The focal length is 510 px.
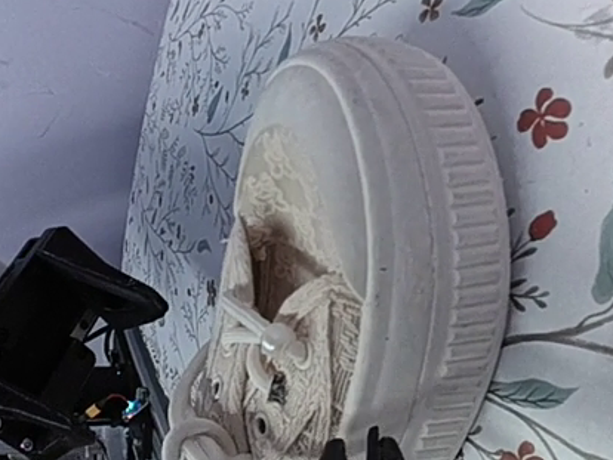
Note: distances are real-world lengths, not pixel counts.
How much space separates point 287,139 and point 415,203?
0.043 m

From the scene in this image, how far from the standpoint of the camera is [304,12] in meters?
0.250

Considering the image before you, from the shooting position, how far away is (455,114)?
0.124m

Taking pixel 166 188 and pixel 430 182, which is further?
pixel 166 188

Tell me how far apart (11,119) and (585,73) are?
2.245 ft

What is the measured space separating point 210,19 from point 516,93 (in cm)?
33.5

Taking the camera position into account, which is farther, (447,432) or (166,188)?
(166,188)

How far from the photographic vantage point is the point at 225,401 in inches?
6.05

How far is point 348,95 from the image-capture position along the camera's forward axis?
0.398ft

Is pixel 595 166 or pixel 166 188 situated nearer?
pixel 595 166

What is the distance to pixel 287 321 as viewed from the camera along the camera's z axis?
13.6cm

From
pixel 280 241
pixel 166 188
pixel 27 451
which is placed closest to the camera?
pixel 280 241

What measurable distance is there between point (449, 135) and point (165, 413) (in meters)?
0.427

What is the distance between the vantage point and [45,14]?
22.43 inches

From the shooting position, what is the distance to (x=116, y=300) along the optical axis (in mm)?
241

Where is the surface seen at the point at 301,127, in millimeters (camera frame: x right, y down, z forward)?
(-2, -27, 131)

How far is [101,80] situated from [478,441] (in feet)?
2.161

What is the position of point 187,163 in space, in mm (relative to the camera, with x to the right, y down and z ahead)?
(-99, -54, 407)

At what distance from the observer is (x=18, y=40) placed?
0.564m

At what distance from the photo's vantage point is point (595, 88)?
108 millimetres

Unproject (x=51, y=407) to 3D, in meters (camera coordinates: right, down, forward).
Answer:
(-0.106, 0.073, 0.182)

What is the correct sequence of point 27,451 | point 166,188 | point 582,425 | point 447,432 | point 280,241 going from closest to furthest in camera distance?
point 582,425, point 447,432, point 280,241, point 27,451, point 166,188

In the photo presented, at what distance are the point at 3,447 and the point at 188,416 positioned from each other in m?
0.757
